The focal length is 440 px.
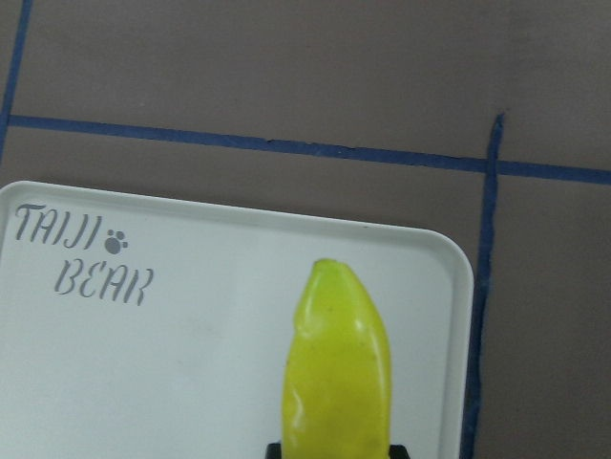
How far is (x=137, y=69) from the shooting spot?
369 millimetres

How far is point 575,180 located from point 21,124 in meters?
0.441

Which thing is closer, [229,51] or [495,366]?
[495,366]

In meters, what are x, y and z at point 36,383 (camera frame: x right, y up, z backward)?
(-0.212, -0.119, -0.348)

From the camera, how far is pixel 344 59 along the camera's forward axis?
342 mm

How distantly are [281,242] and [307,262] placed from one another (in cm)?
2.5

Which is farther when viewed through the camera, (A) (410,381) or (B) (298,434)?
(A) (410,381)

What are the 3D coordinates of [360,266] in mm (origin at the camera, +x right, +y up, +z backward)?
(39, -25, -320)

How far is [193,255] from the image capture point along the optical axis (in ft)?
1.118

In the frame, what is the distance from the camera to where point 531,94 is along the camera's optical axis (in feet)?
1.043

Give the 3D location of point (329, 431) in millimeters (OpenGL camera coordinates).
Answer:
(7, -58, -128)

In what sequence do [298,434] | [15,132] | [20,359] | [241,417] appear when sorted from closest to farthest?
[298,434] → [241,417] → [20,359] → [15,132]

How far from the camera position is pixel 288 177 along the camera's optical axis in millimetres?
338

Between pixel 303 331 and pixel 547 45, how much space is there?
0.985 ft

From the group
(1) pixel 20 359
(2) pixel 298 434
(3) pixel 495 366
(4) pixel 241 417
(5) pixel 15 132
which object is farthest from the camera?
(5) pixel 15 132

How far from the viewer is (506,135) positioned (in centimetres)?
31.7

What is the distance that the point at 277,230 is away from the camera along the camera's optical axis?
13.11 inches

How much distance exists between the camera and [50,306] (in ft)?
1.161

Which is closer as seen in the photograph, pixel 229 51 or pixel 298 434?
pixel 298 434

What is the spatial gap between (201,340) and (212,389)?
0.119 ft

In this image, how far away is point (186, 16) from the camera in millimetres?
367

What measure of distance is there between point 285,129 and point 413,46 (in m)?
0.115

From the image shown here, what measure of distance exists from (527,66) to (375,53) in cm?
11.0
